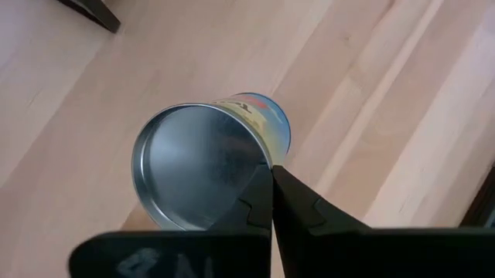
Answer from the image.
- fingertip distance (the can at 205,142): 35 millimeters
